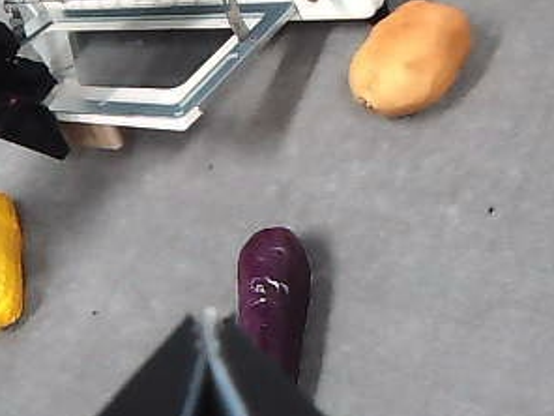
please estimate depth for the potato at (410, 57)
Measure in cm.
53.6
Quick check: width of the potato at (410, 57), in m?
0.062
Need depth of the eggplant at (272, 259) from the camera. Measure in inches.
19.7
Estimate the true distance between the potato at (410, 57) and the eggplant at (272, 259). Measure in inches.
6.2
